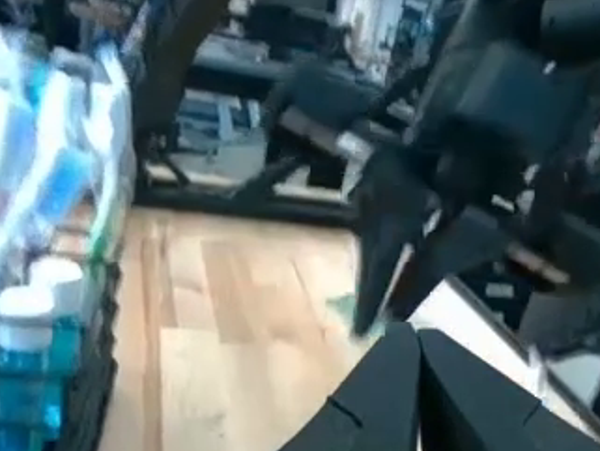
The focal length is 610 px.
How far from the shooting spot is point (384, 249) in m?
0.262

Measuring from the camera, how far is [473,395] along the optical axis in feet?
0.246

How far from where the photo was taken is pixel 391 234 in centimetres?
26.2

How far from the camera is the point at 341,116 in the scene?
0.306 meters

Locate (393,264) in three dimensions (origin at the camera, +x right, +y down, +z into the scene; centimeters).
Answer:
(4.1, 1.7, 26.3)

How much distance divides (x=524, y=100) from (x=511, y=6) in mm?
49

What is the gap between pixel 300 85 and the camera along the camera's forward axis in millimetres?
310

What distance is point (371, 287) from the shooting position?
26.6 centimetres

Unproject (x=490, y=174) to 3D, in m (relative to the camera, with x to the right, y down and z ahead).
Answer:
(0.084, -0.022, 0.259)

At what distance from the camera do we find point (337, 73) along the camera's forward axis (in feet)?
1.022

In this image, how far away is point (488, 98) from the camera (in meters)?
0.247

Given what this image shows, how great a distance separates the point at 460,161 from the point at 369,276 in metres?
0.064

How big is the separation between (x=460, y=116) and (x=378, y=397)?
0.195m

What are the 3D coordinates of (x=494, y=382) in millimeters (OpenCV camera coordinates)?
(26, 21, 79)

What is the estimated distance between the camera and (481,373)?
0.271 ft
